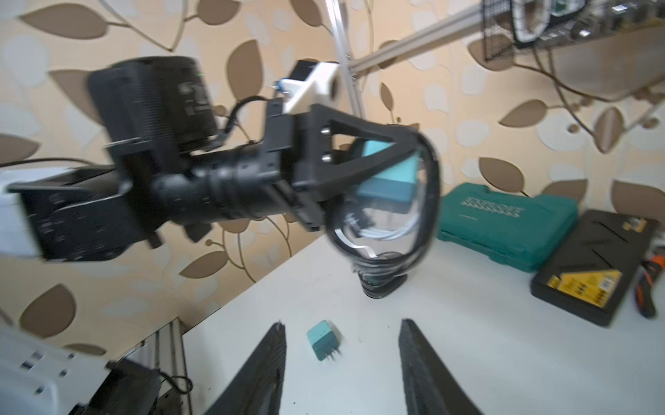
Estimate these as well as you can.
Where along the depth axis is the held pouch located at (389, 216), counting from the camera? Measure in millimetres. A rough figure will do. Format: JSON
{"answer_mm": 162}
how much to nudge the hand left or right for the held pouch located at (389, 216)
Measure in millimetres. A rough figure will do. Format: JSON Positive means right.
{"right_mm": 35}
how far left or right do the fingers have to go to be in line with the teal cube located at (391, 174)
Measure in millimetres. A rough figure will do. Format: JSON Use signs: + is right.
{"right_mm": 37}
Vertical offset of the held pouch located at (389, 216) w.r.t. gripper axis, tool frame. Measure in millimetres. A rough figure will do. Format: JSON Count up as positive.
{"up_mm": 8}
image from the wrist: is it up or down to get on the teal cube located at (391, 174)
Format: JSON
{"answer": "up"}
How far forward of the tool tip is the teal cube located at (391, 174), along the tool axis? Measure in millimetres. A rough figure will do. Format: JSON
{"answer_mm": 95}
